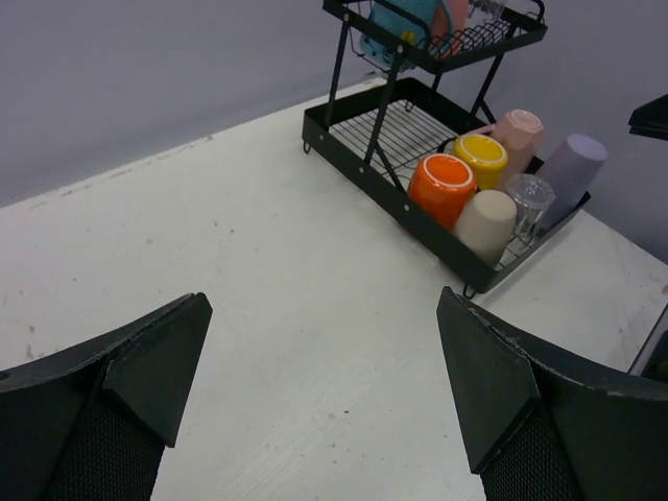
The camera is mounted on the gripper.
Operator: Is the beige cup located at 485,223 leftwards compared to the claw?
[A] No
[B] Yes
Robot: A
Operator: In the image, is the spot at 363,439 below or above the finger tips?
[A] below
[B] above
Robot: A
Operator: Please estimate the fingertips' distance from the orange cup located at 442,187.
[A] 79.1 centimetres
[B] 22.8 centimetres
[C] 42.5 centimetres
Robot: C
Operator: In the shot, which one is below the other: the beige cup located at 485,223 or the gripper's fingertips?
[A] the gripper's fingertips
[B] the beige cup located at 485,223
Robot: A
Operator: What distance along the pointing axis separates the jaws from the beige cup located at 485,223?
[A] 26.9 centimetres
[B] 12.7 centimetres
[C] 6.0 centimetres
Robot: A
